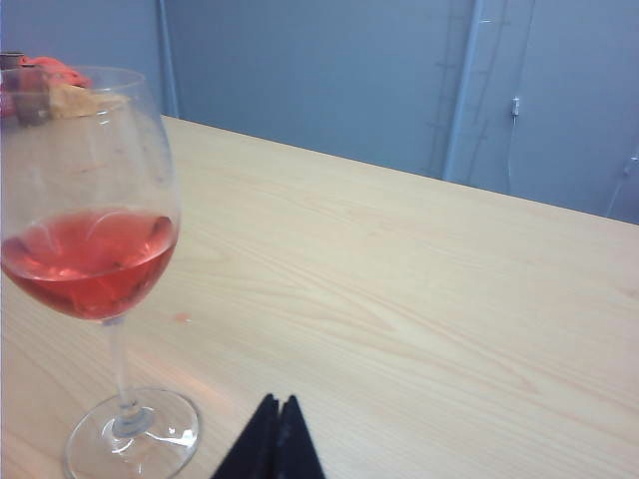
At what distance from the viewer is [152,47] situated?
254.8cm

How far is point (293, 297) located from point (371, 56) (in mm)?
1831

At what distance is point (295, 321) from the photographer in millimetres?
374

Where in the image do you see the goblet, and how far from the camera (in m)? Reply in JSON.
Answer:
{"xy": [96, 270], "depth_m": 0.181}

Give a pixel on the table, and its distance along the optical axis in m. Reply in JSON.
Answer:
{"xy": [418, 330], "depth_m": 0.371}

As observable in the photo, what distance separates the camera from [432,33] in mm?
1839

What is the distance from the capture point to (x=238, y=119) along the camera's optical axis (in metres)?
2.539

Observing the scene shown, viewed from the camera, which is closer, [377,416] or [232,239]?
[377,416]

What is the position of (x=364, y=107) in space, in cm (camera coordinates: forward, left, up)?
(210.7, -18.4, 60.7)

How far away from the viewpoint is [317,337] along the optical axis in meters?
0.357

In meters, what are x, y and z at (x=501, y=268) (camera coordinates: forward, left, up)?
(0.468, -0.182, -0.032)

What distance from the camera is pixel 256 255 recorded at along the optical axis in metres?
0.468

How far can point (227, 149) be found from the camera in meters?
0.796

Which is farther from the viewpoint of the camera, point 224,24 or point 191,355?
point 224,24

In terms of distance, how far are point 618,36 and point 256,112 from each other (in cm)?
164.4

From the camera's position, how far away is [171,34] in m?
2.580

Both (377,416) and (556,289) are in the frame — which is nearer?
(377,416)

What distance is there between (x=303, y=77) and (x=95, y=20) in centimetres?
101.7

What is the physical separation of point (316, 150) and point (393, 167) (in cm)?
43.4
